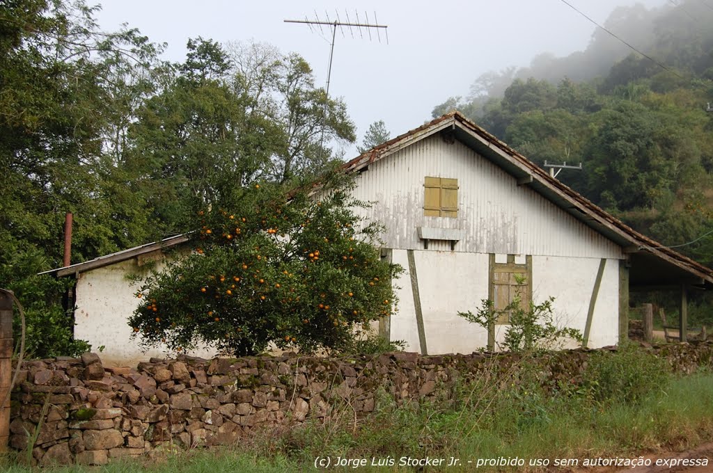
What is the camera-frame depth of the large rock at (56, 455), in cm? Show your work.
Edge pixels: (40, 460), (71, 460)
Physical span parallel to the image plane ≈ 29.8 cm
Span in pixels = 71 - 40 = 31 px
Focal length ≈ 670 px
Distance from the camera = focal length * physical span / span in pixels = 670 * 29.8 / 31 = 644.1 cm
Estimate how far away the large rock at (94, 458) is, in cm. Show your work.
Edge pixels: (75, 458), (108, 457)
Physical span parallel to the image plane ≈ 31.5 cm
Span in pixels = sqrt((108 - 75)^2 + (458 - 457)^2) = 33 px
Distance from the camera = focal length * physical span / span in pixels = 670 * 31.5 / 33 = 639.5 cm
